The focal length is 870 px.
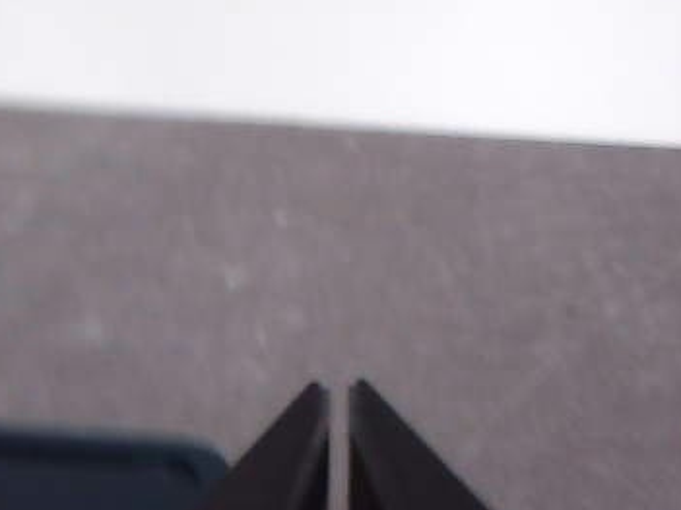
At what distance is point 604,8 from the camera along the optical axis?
681 mm

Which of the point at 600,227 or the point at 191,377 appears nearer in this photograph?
the point at 191,377

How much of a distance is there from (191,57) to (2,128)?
0.161m

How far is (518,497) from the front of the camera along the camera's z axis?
358mm

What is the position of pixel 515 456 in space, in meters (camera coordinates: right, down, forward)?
(0.074, 0.085, 0.379)

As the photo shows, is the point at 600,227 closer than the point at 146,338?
No

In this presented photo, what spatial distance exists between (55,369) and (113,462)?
8.0 cm

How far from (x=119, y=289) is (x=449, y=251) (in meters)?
0.200

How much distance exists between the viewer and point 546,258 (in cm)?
54.2

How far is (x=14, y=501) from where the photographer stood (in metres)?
0.333

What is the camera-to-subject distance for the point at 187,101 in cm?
74.6

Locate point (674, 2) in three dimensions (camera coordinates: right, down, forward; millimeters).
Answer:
(259, -196, 675)

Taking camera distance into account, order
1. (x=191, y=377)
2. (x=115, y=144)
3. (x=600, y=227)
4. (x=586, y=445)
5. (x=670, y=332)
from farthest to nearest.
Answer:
(x=115, y=144), (x=600, y=227), (x=670, y=332), (x=191, y=377), (x=586, y=445)

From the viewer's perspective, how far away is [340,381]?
1.375ft

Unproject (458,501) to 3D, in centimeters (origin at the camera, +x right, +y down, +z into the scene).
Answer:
(1.2, 2.5, 9.0)

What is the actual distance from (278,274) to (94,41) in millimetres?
339

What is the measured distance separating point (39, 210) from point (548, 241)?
32.9 centimetres

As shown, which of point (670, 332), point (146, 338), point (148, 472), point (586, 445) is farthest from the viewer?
point (670, 332)

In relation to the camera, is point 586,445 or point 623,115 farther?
point 623,115

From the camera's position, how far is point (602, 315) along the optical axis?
0.487 m

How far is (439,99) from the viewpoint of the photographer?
0.727 metres

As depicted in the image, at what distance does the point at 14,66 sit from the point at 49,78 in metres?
0.031

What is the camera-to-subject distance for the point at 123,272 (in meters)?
0.499
